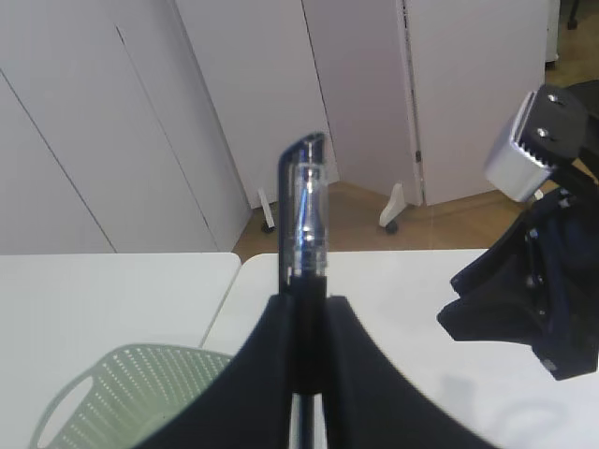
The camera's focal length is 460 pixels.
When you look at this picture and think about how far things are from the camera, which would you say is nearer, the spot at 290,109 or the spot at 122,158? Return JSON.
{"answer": "spot at 122,158"}
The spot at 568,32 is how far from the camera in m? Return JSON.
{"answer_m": 2.58}
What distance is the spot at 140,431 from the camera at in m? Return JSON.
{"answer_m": 0.47}
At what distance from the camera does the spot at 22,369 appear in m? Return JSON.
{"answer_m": 0.59}
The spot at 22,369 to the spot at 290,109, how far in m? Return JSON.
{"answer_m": 1.25}
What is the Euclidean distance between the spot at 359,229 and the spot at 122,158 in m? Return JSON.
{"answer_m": 0.86}
